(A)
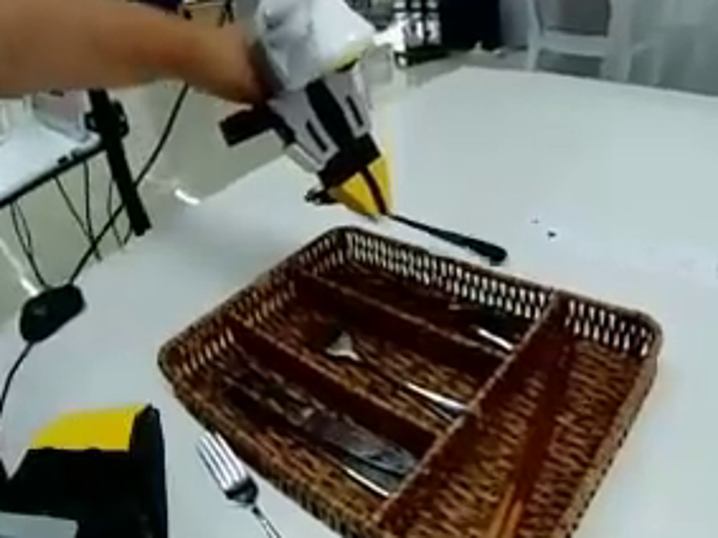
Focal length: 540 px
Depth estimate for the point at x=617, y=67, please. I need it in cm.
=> 108.8
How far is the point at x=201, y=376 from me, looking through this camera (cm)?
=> 48.4
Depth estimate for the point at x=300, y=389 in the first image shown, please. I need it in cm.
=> 45.3
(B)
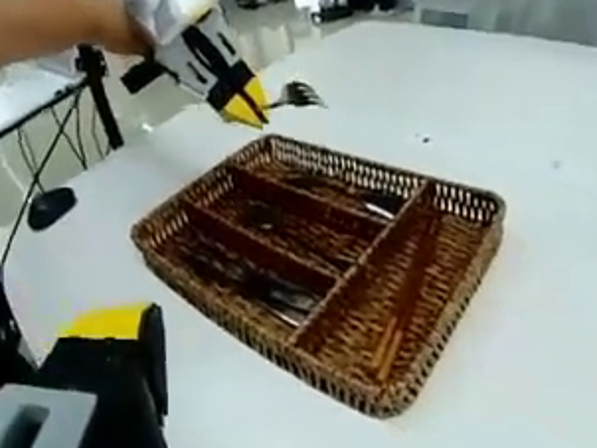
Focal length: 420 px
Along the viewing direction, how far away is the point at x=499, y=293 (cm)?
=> 38.1
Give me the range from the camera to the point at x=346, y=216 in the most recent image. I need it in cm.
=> 45.5
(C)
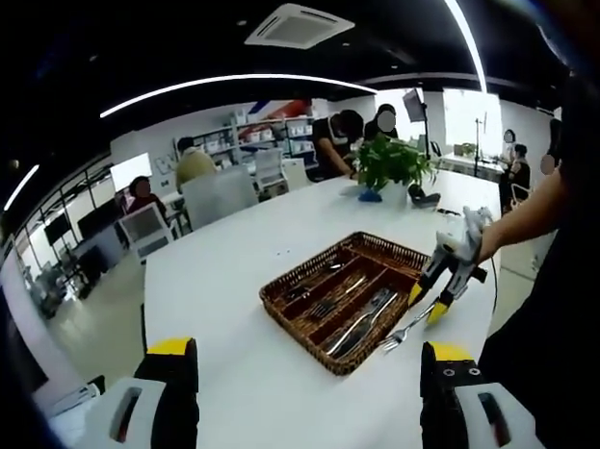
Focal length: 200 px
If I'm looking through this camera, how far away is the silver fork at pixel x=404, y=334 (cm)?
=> 30.8
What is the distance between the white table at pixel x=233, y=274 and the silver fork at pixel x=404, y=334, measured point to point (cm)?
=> 48.4
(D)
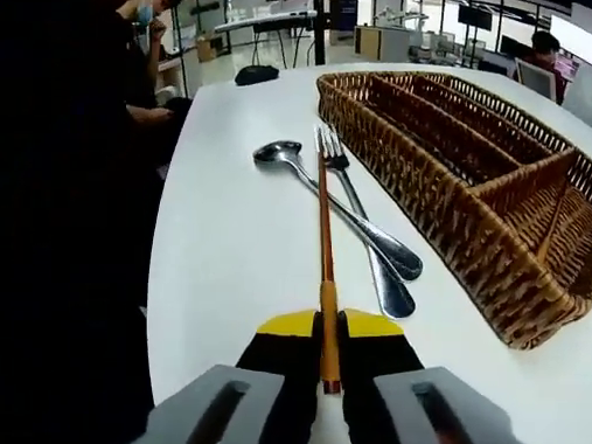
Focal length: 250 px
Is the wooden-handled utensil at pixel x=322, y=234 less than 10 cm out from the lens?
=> nope
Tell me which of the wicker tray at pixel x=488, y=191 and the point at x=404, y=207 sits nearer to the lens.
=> wicker tray at pixel x=488, y=191
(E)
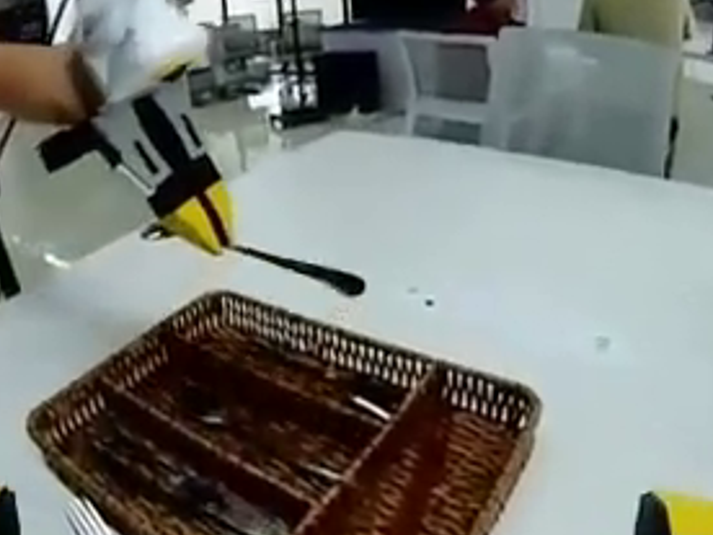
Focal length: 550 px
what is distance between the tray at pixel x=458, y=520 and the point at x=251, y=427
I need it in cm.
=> 19.0
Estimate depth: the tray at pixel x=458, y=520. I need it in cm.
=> 35.7
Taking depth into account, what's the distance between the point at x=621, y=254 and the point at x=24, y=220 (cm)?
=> 337.1
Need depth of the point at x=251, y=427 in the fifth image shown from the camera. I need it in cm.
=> 44.3
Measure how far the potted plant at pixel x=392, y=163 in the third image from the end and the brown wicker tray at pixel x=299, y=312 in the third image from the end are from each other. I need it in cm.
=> 67.3
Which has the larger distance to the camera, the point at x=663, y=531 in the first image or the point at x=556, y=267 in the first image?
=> point at x=556, y=267 in the first image
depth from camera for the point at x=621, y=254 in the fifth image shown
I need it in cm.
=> 69.7
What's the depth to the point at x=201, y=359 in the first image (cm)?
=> 48.9
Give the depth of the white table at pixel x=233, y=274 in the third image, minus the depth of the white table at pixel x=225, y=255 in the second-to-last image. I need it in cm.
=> 42.1
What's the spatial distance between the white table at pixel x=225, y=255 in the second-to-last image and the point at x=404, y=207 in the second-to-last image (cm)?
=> 13.0
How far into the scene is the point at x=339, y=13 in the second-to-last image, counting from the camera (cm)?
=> 443.4
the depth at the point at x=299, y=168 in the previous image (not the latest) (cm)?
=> 20.4
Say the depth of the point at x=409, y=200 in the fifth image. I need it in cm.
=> 88.8
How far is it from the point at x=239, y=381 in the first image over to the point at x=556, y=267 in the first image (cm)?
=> 33.7
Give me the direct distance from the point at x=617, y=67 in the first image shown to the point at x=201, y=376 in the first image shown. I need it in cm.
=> 112.2
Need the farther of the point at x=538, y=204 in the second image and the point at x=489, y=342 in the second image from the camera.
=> point at x=538, y=204 in the second image
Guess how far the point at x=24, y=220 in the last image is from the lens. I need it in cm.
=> 298.4
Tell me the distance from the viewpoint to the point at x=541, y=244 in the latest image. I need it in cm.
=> 73.4
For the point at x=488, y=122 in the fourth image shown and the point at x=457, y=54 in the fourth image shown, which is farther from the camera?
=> point at x=457, y=54 in the fourth image shown
